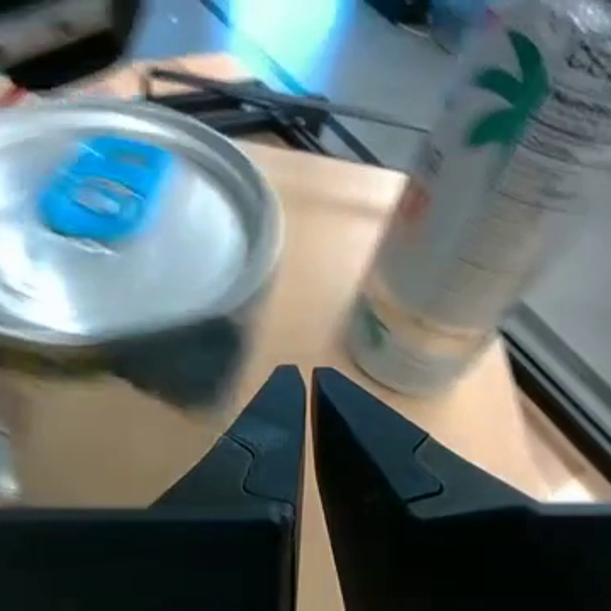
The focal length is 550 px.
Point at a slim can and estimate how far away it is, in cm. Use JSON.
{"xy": [579, 68], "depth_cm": 12.5}
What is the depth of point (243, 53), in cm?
249.9
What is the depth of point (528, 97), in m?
0.135
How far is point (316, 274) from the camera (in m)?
0.268
